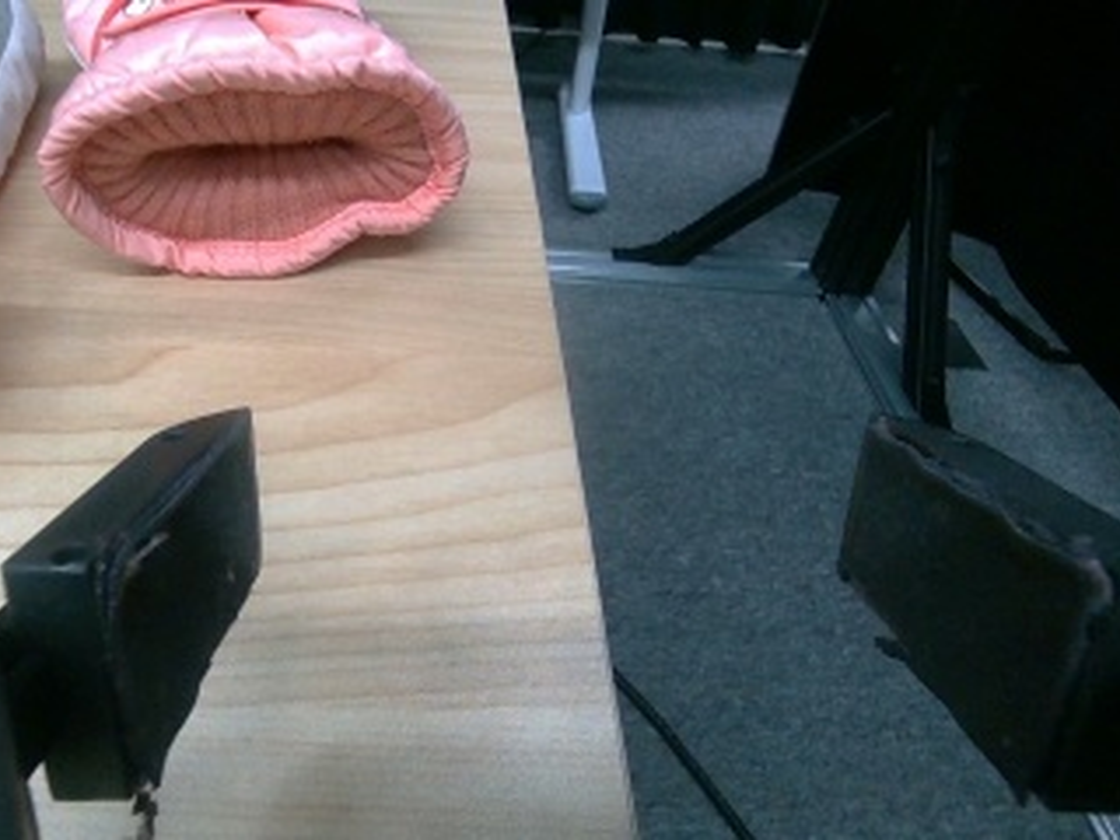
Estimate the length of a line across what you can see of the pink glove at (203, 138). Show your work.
Real size ≈ 9.3 cm
Edges: (47, 138), (463, 138)
Size in pixels = 463 − 47 = 416 px
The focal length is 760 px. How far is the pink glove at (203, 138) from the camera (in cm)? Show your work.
Depth = focal length × real size / size in pixels = 760 × 9.3 / 416 = 17.0 cm
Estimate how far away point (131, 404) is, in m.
0.16
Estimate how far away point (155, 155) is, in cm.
17.9
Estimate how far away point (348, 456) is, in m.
0.16
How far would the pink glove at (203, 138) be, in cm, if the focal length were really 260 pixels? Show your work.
Depth = focal length × real size / size in pixels = 260 × 9.3 / 416 = 5.8 cm
